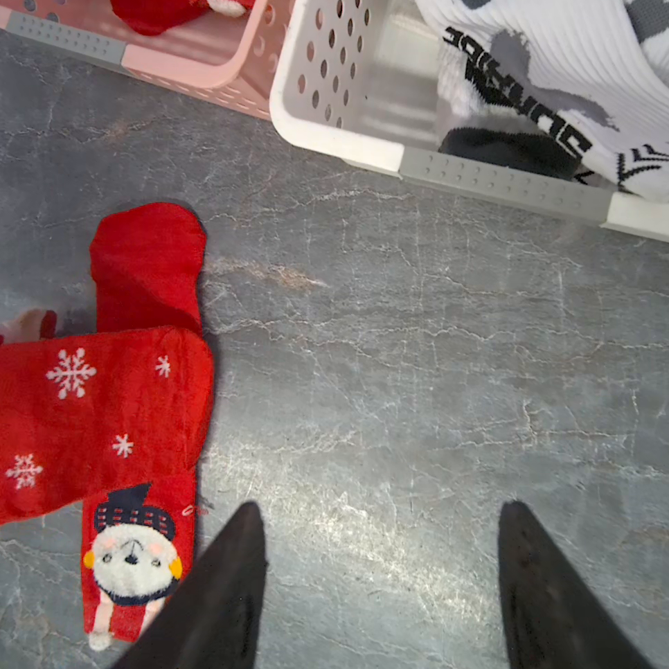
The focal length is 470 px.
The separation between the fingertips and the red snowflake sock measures 0.214 m.
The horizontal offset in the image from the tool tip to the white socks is 0.082 m right.
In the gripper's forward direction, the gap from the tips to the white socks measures 0.165 m.
